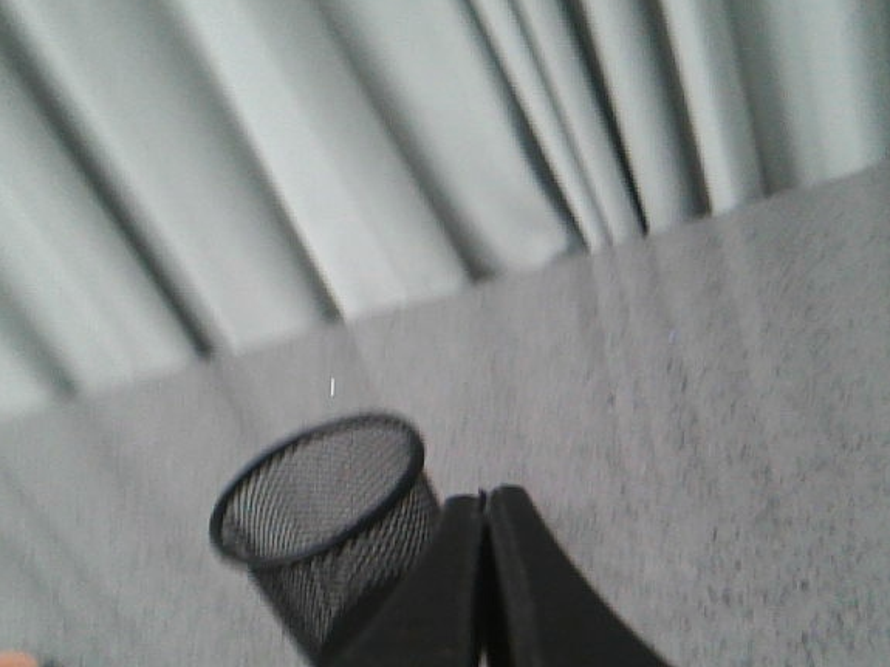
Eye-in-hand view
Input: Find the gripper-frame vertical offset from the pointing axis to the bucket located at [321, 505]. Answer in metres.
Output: 0.119 m down
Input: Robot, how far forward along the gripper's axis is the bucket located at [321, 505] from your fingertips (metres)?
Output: ~0.198 m
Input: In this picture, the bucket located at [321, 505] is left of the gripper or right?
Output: left
